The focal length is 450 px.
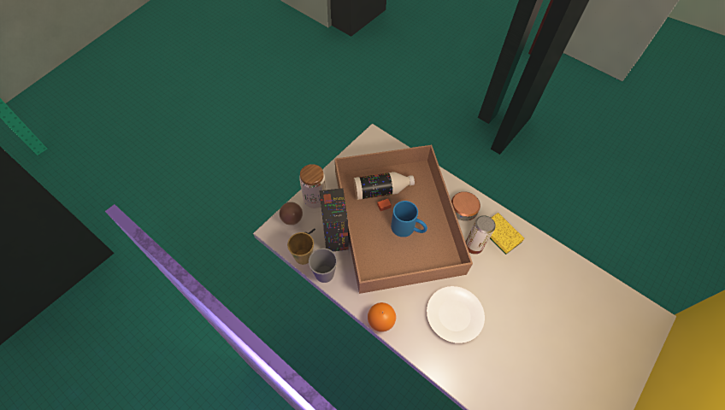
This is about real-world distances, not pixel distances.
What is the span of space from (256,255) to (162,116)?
3.723ft

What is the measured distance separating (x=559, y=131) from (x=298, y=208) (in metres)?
2.03

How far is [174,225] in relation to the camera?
2309mm

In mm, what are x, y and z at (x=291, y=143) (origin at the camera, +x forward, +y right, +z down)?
(2602, -412, -357)

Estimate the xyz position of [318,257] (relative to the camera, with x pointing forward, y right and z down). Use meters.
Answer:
(1.184, -0.117, 0.140)

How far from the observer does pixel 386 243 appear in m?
1.26

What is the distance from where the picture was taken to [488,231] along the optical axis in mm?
1143

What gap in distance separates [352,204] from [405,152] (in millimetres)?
229

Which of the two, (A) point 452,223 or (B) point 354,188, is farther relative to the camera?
(B) point 354,188

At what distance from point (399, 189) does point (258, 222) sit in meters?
1.21

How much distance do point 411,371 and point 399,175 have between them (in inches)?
41.09

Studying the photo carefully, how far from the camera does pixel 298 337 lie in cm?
202.2

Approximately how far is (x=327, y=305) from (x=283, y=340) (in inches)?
10.01

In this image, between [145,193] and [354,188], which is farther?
[145,193]

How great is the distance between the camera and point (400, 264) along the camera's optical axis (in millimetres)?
1232

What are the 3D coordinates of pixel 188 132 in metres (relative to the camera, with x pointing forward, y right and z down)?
(2.629, -1.026, -0.426)

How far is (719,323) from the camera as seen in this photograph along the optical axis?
95.7 cm

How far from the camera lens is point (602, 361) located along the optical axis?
1.11 meters

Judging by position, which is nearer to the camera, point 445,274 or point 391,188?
point 445,274

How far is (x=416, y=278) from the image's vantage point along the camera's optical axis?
1170 mm

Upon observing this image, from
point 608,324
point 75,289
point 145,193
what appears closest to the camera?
point 608,324

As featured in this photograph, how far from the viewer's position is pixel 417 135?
265.4cm

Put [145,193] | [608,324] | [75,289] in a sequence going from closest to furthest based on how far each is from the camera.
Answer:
[608,324]
[75,289]
[145,193]
